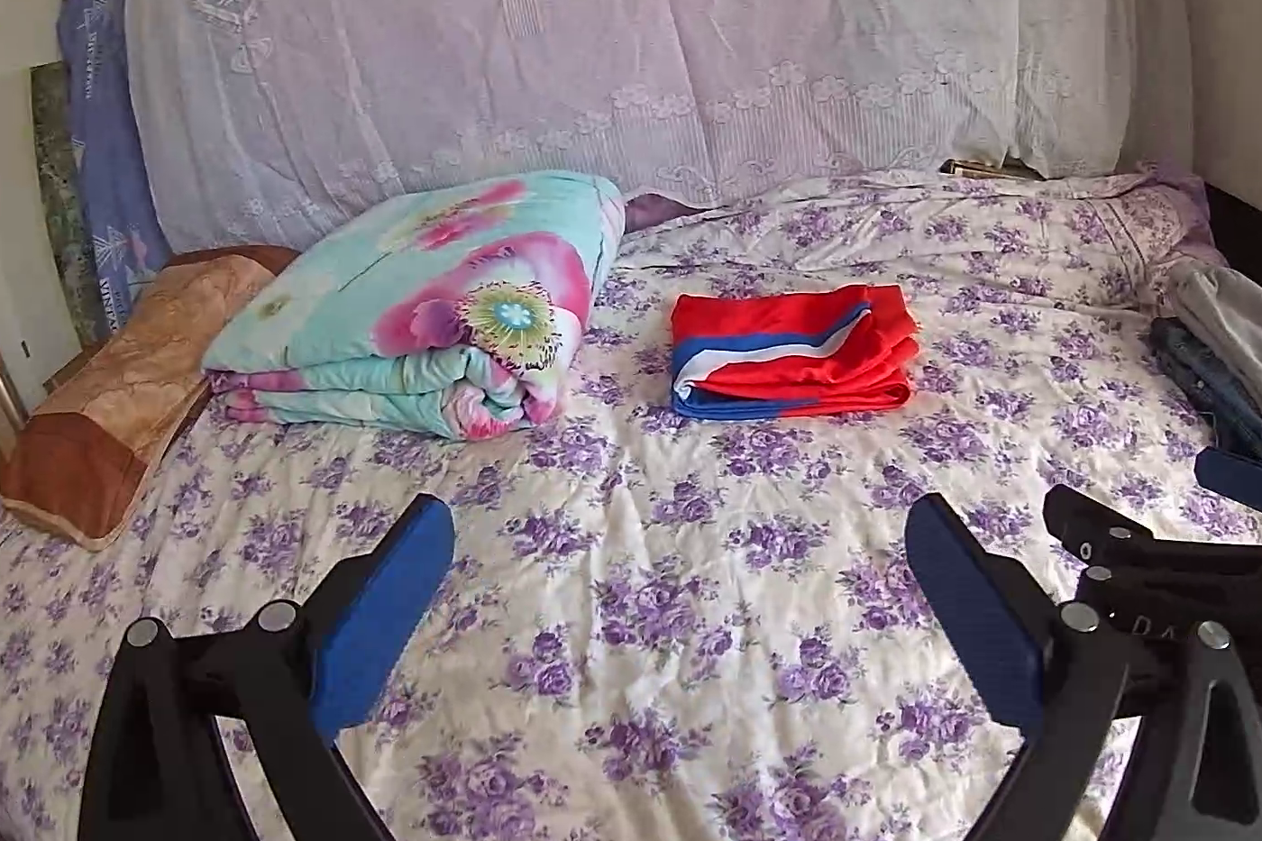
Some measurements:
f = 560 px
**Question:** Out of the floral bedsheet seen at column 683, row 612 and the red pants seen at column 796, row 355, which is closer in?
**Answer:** That's the floral bedsheet.

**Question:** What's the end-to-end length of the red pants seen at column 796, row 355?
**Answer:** I'd say 230 mm.

